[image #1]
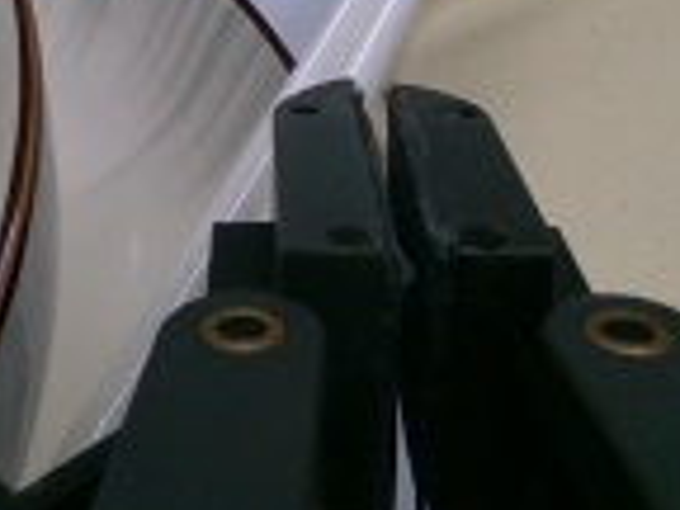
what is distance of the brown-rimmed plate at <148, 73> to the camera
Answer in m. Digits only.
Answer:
0.137
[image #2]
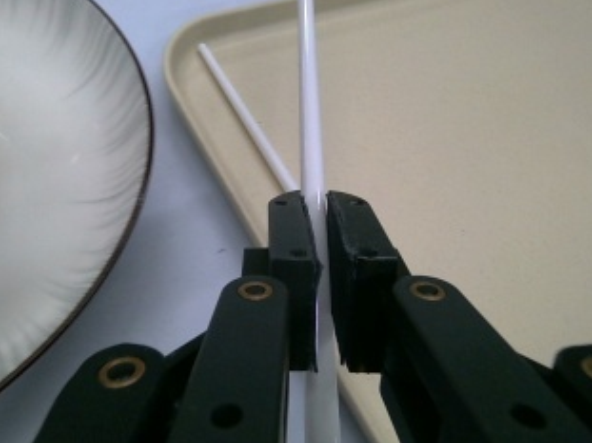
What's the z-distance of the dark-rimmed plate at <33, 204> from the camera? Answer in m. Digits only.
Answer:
0.133
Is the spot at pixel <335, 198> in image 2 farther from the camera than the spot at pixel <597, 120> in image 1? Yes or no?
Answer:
no
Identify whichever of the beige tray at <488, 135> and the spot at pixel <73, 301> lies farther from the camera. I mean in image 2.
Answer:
beige tray at <488, 135>
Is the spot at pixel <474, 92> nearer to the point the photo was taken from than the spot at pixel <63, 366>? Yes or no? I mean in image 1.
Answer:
no
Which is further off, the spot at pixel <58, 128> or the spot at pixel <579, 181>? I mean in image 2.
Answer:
spot at pixel <579, 181>
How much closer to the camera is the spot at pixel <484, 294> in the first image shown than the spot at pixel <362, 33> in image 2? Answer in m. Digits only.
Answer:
0.136
